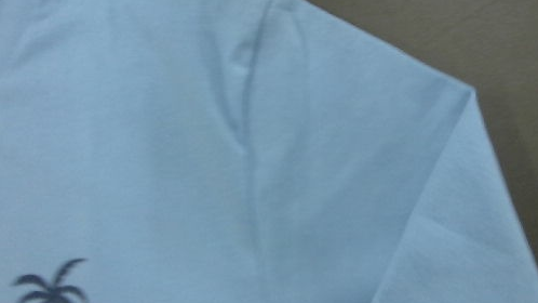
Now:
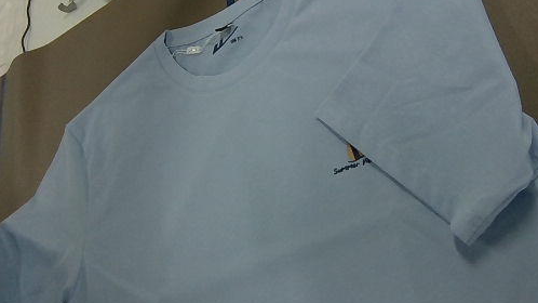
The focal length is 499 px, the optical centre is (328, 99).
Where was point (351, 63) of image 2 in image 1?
[78, 205]
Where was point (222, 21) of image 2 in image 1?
out of view
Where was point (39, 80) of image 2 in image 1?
out of view
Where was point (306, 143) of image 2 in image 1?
out of view
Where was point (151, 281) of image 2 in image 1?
out of view
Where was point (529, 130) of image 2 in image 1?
out of view
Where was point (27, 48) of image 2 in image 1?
out of view
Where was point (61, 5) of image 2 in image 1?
out of view
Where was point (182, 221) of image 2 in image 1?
out of view
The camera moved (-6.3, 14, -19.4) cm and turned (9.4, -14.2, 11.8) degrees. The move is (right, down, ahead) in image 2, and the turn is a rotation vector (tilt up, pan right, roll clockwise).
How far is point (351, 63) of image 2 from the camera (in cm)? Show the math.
Same point in image 1: (78, 205)
Lens distortion: small
Corrected for the turn = (78, 205) rotated by (-9.4, 14.2, -11.8) degrees = (242, 318)
Parallax in y = 318 - 63 = 255 px
Pixels from centre = 318 - 99 = 219 px
Depth = (focal length * move down - pixels from centre * move ahead) / parallax = (499 * 14 - 219 * (-19.4)) / 255 = (6986 - (-4248.6)) / 255 = 11234.6 / 255 = 44.1 cm
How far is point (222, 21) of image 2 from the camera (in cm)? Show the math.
Same point in image 1: out of view, so can't triangulate
Estimated depth ~ 54.3 cm
